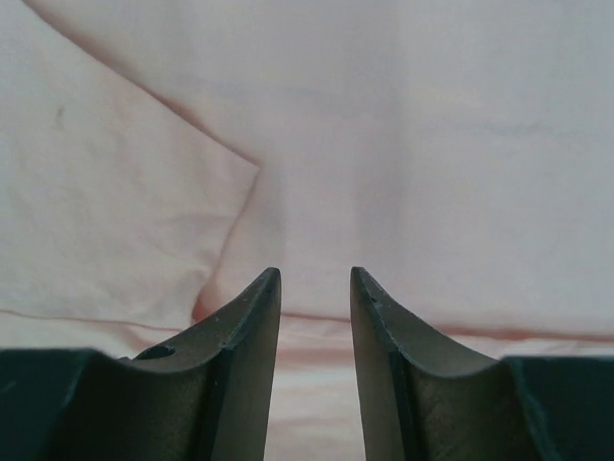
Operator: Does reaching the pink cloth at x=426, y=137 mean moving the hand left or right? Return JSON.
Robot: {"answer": "right"}
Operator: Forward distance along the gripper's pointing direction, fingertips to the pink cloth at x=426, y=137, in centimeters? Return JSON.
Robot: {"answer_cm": 10.7}
